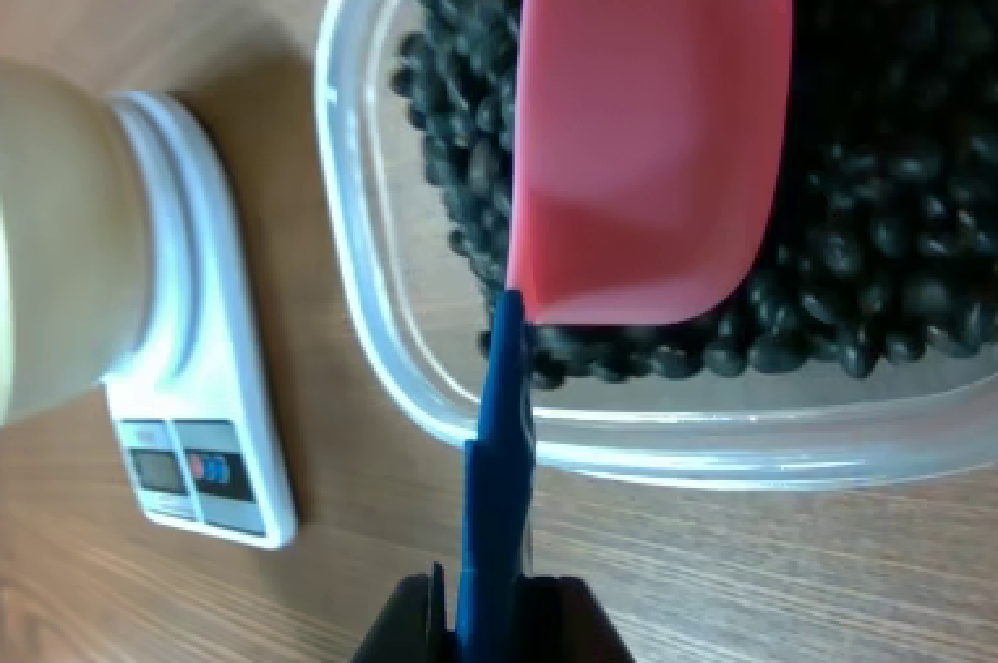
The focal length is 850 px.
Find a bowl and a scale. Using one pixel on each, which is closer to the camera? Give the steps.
Bowl: at (14, 170), depth ≈ 30.6 cm
Scale: at (186, 385), depth ≈ 39.2 cm
Compare the depths: 30.6 < 39.2
Closer to the camera: bowl
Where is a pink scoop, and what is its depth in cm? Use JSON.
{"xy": [657, 11], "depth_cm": 10.9}
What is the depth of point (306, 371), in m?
0.363
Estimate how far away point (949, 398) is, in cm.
11.7
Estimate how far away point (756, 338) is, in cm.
16.1
